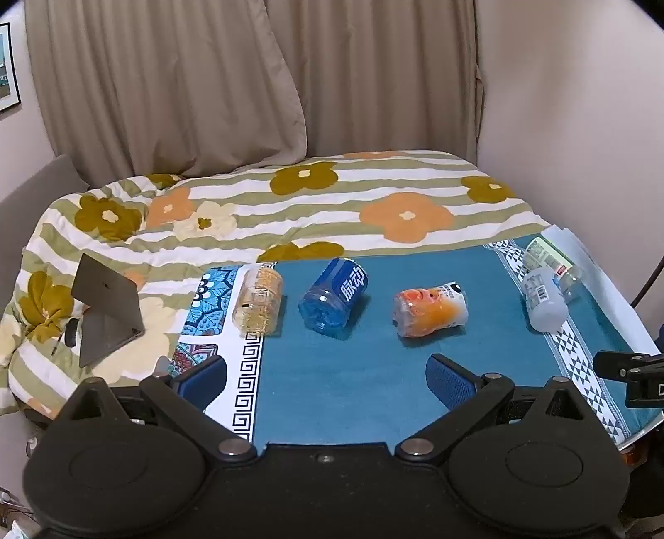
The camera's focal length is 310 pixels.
Q: Do you think pixel [170, 341] or pixel [357, 112] is closer to the camera?
A: pixel [170, 341]
Q: Do you think pixel [386, 292] or pixel [418, 29] is closer to the camera?
A: pixel [386, 292]
Q: Work out how far pixel [349, 79] is from the camera's viewpoint.
A: 1.199 m
Q: Checking: how far is pixel [357, 112] from pixel [349, 79]?
A: 0.172 m
Q: From the camera's point of view, is pixel [202, 136] more than 0.7 m away? (Y/N)
A: Y
Q: From the camera, how far is pixel [262, 171]?
A: 1.235 m
Q: Can you estimate how far pixel [202, 136] is from pixel [418, 29]?
A: 1.150 m
Q: How much distance lies between pixel [386, 292] and pixel [262, 171], point to point?
A: 1.001 m
